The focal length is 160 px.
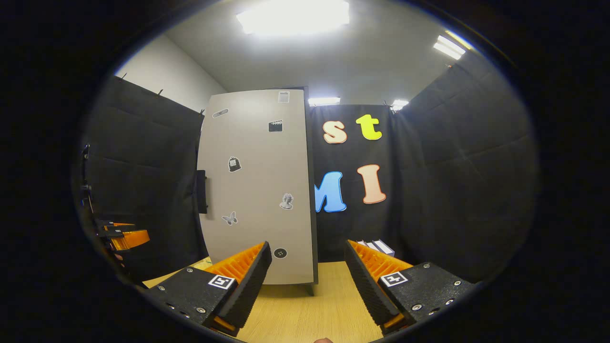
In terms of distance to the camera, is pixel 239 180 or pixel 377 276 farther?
pixel 239 180

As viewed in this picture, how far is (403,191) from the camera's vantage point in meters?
0.86

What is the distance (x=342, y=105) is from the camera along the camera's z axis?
45.31 inches

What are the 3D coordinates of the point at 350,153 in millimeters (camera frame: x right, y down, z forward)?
(308, -169, 1025)

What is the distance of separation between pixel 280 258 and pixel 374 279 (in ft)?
1.23

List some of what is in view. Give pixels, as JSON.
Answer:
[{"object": "table", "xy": [305, 314]}, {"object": "handle", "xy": [202, 191]}]

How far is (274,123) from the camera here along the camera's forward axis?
0.42 m

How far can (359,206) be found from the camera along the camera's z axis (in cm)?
92.8

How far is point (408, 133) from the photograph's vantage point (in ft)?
2.86

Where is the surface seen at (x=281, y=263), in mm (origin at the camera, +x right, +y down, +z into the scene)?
(-71, 292, 370)

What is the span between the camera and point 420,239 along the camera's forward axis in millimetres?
653

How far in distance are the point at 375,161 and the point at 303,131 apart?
0.74 meters

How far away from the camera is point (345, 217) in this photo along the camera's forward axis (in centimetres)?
92.5

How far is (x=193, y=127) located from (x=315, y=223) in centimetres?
134.8

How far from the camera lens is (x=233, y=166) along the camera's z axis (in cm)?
39.1

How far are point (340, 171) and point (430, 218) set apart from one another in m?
0.68

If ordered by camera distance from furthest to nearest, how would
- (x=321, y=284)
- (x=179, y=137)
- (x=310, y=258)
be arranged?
(x=179, y=137) → (x=321, y=284) → (x=310, y=258)

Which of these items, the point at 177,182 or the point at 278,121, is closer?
the point at 278,121
